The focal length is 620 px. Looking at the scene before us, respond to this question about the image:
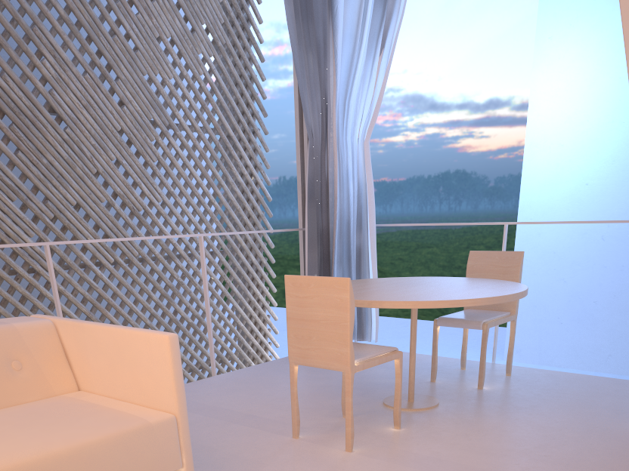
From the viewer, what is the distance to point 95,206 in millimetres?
3924

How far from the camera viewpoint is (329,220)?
2.69 meters

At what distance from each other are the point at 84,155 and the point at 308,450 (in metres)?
2.90

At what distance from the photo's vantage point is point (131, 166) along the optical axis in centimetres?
419

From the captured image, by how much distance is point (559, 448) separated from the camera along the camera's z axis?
1.44 meters

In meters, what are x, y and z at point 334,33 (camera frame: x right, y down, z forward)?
(0.07, -0.66, 2.69)

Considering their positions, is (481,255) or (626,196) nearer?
(481,255)

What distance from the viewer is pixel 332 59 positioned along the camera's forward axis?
8.84ft

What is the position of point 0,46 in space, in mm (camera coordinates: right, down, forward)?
(-1520, -835, 3630)

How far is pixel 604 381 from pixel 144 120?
125 inches

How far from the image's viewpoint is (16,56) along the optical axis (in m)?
3.63

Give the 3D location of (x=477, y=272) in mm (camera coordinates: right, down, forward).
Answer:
(556, 123, 2255)

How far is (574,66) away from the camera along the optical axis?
8333mm

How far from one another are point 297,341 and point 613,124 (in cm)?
743

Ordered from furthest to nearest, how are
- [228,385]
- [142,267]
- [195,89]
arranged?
[195,89] > [142,267] > [228,385]

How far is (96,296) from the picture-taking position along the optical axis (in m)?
5.21

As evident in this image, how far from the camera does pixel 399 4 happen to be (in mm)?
2502

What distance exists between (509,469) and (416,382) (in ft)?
2.66

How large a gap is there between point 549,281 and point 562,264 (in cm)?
25

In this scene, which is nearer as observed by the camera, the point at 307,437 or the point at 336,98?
the point at 307,437

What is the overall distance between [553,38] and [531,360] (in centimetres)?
362

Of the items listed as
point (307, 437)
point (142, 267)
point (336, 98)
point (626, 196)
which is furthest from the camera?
point (626, 196)

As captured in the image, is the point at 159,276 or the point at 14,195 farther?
the point at 159,276
